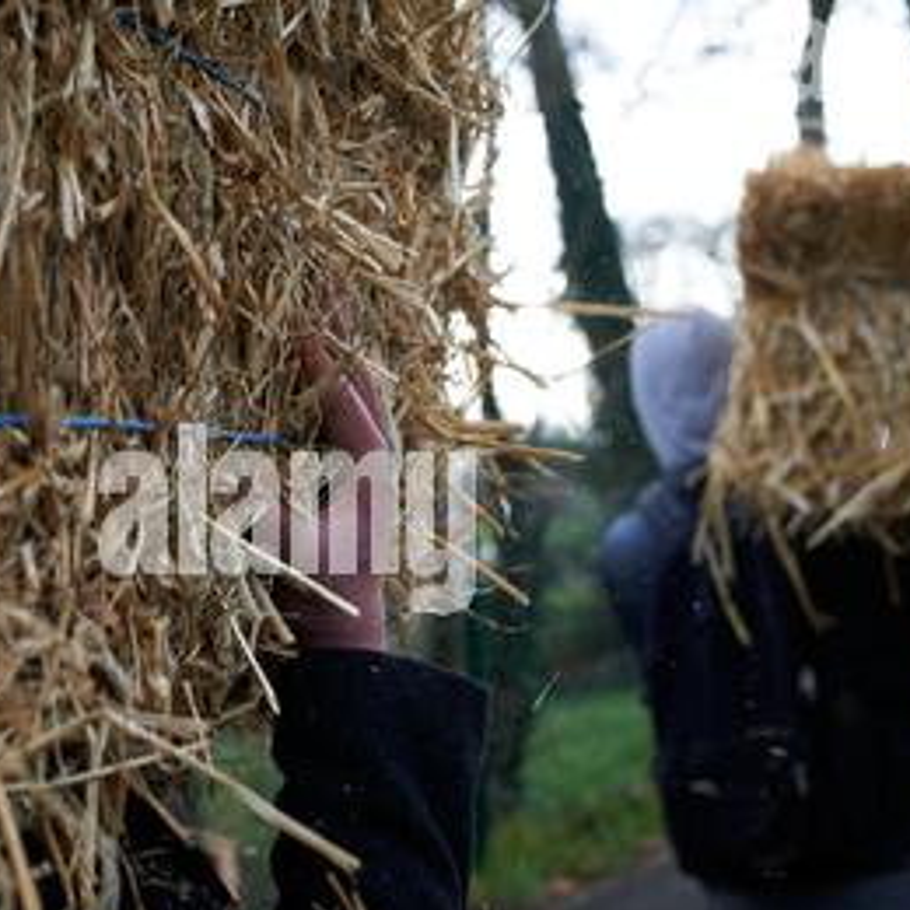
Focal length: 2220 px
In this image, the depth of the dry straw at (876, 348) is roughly 8.7 feet.
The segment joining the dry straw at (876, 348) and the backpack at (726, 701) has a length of 1.5 feet.
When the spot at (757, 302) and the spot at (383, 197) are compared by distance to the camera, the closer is the spot at (383, 197).
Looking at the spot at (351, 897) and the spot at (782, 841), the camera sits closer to the spot at (351, 897).
